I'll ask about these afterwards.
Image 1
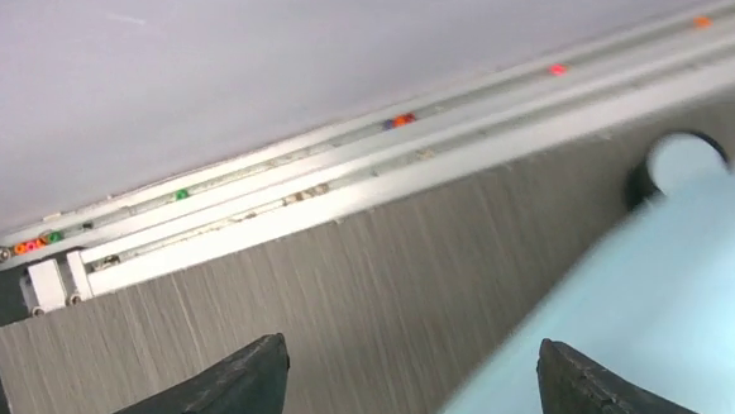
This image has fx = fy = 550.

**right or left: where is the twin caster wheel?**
right

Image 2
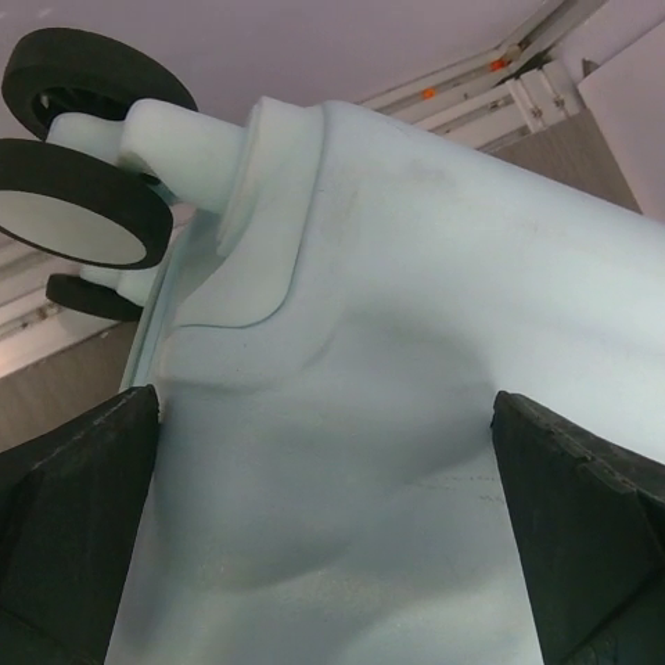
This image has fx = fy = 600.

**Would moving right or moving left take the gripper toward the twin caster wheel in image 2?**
left

